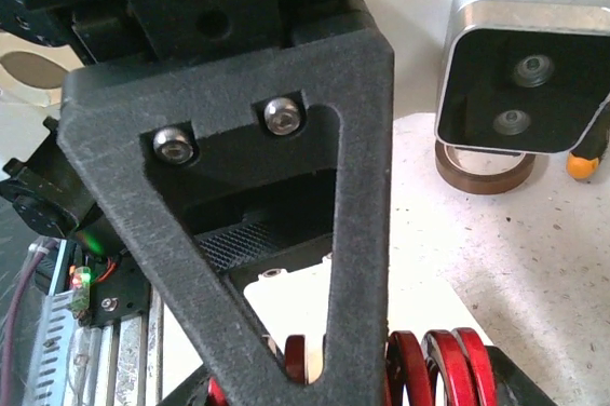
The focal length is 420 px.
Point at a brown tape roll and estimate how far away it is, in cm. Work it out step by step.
Pixel: (466, 171)
Opposite edges: (437, 165), (527, 177)
Span in the image = √((527 − 437)² + (177 − 165)²) = 91 px
Physical span ≈ 8.6 cm
Distance from the camera = focal length × physical span ÷ span in the image = 420 × 8.6 ÷ 91 = 39.7 cm
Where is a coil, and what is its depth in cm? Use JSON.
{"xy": [455, 356], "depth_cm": 8.1}
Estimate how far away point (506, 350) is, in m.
0.327
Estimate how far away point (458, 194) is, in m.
0.414
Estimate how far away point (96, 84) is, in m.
0.082
